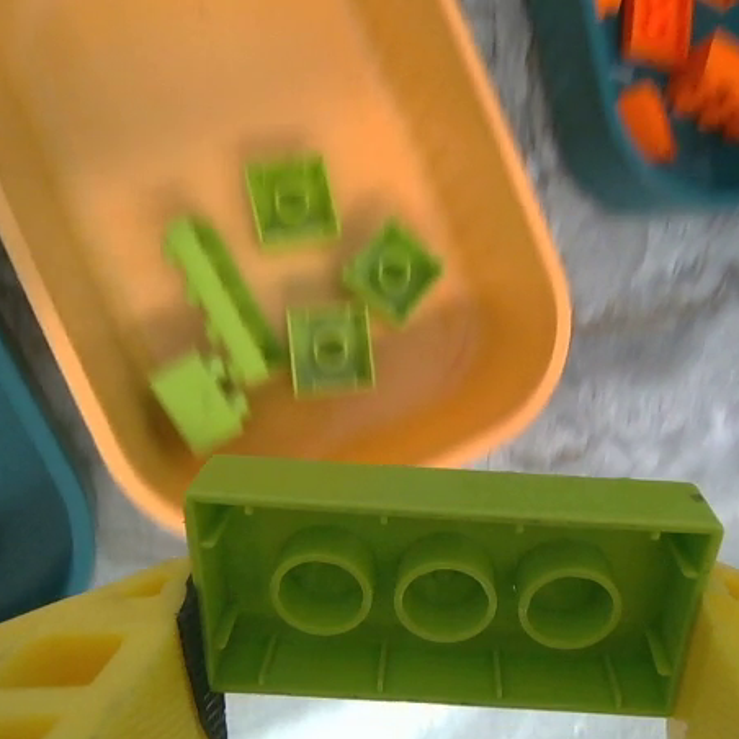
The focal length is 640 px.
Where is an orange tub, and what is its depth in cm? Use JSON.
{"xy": [546, 319], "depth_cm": 23.6}
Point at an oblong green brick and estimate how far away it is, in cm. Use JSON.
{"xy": [455, 581], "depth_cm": 8.6}
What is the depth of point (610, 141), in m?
0.249
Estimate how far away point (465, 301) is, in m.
0.281
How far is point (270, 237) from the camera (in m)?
0.246
